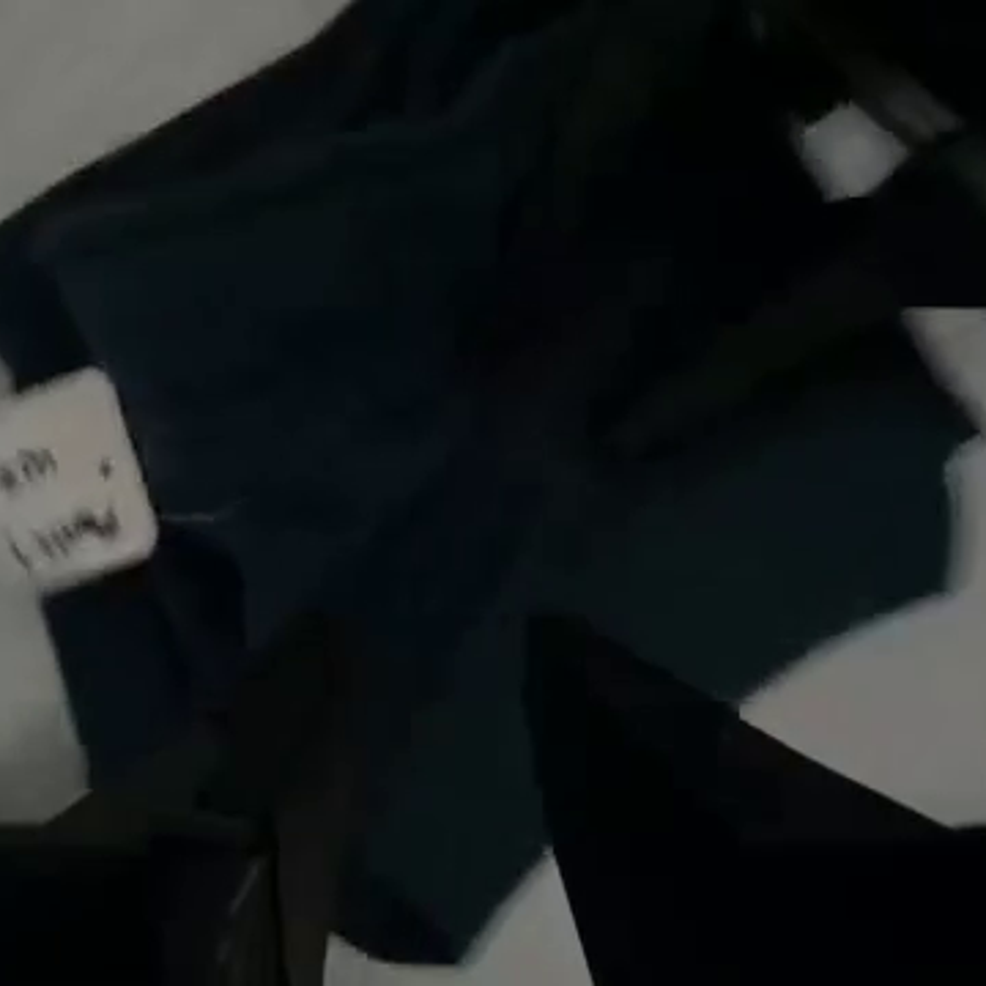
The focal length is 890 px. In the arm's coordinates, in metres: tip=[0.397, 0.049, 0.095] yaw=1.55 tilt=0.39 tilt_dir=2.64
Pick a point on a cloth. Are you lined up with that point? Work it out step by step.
Cloth: pixel (376, 272)
Going straight down, the gripper lands at: (345, 583)
Offset right in the picture ~ 0.008 m
Offset up in the picture ~ 0.070 m
Picture right, in the arm's axes = (cos(yaw), sin(yaw)) = (cos(1.55), sin(1.55)) = (0.021, 1.000)
Picture up, in the arm's axes = (-sin(yaw), cos(yaw)) = (-1.000, 0.021)
Move = offset right * picture right + offset up * picture up = 0.008 * (0.021, 1.000) + 0.070 * (-1.000, 0.021) = (-0.070, 0.009) m
New position = tip + move = (0.397, 0.049) + (-0.070, 0.009) = (0.327, 0.058) m
Distance to move = sqrt((-0.070)**2 + 0.009**2) = 0.071 m
Lined up (within 0.02 m)? 0.071 >= 0.02, so no
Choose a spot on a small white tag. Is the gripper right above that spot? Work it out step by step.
Small white tag: pixel (34, 466)
Going straight down, the gripper lands at: (345, 583)
Offset right in the picture ~ -0.068 m
Offset up in the picture ~ 0.027 m
Picture right, in the arm's axes = (cos(yaw), sin(yaw)) = (cos(1.55), sin(1.55)) = (0.021, 1.000)
Picture up, in the arm's axes = (-sin(yaw), cos(yaw)) = (-1.000, 0.021)
Move = offset right * picture right + offset up * picture up = -0.068 * (0.021, 1.000) + 0.027 * (-1.000, 0.021) = (-0.028, -0.067) m
New position = tip + move = (0.397, 0.049) + (-0.028, -0.067) = (0.369, -0.018) m
Distance to move = sqrt((-0.028)**2 + (-0.067)**2) = 0.073 m
Lined up (within 0.02 m)? 0.073 >= 0.02, so no
